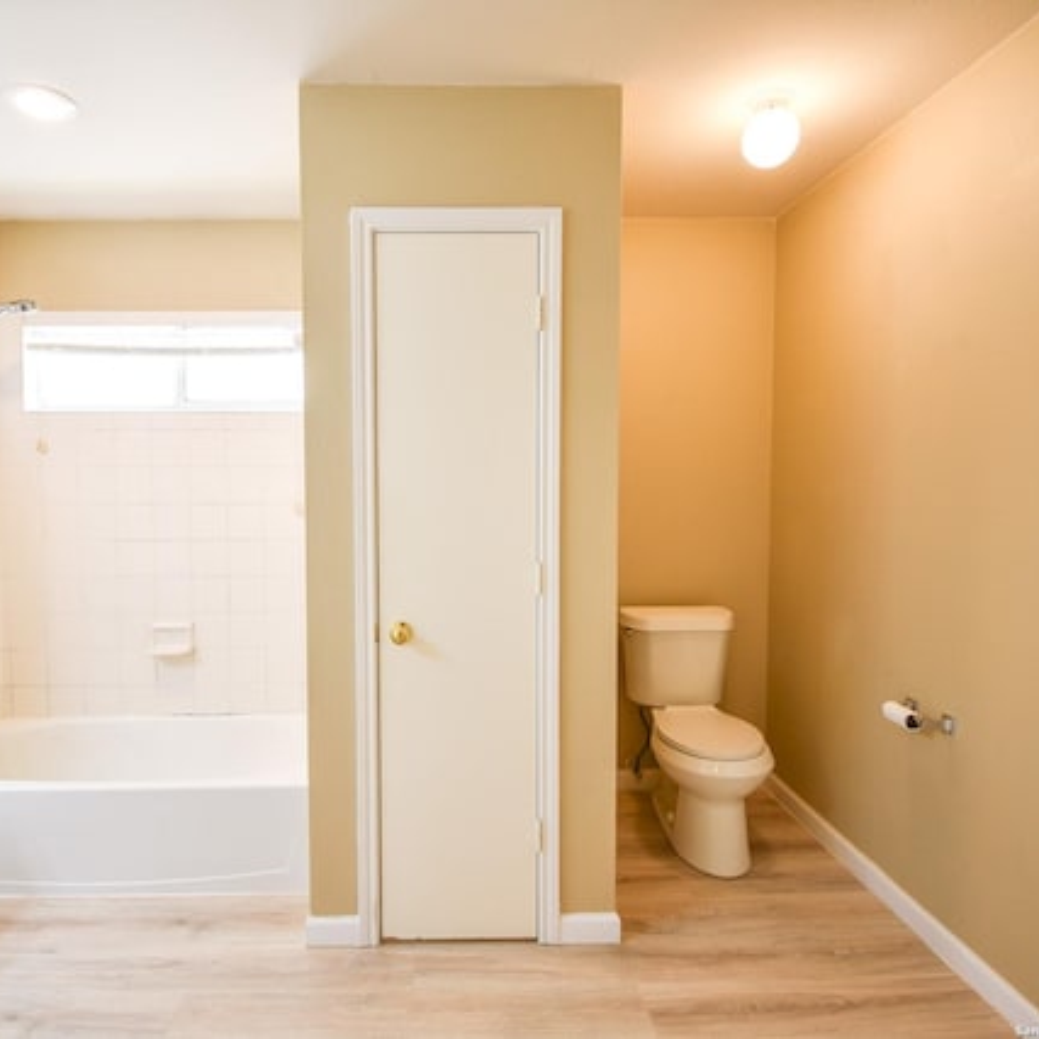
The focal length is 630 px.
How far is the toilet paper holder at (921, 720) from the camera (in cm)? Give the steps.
Endpoints: (881, 703), (954, 734)
Actual span ≈ 22.7 cm
Apparent span = sqrt((954 - 881)^2 + (734 - 703)^2) = 79 px
Depth = focal length * actual span / apparent span = 630 * 22.7 / 79 = 181.0 cm
